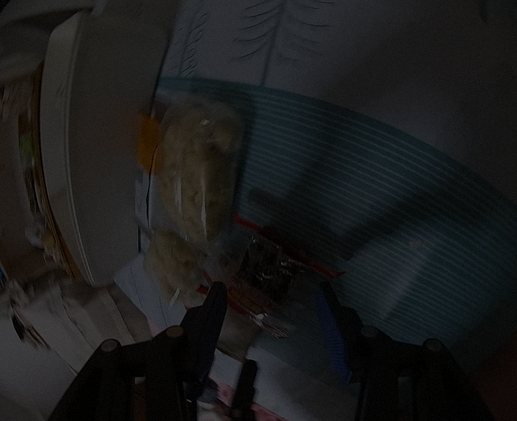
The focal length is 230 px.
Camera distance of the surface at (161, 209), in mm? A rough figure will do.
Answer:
roughly 190 mm
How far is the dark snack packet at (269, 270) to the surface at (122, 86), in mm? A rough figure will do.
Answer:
roughly 181 mm
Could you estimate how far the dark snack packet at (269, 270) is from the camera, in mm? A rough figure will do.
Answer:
roughly 135 mm
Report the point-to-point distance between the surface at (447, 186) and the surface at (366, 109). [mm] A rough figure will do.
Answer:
roughly 54 mm
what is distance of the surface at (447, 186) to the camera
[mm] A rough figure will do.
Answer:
roughly 82 mm
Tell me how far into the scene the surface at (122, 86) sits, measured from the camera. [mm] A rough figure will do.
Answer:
roughly 144 mm
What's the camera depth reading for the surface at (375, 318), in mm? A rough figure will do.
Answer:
roughly 124 mm
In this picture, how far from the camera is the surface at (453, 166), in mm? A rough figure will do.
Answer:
roughly 78 mm
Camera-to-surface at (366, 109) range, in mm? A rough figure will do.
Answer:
roughly 94 mm
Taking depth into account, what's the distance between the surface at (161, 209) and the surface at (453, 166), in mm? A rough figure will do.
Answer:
roughly 210 mm
